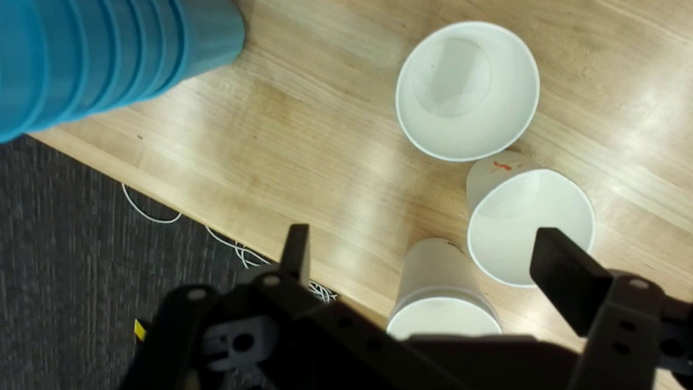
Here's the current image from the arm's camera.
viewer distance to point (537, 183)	32.6 centimeters.
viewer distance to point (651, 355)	8.2 centimeters.
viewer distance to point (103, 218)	160.0 centimeters.
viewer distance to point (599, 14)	28.2 centimeters.
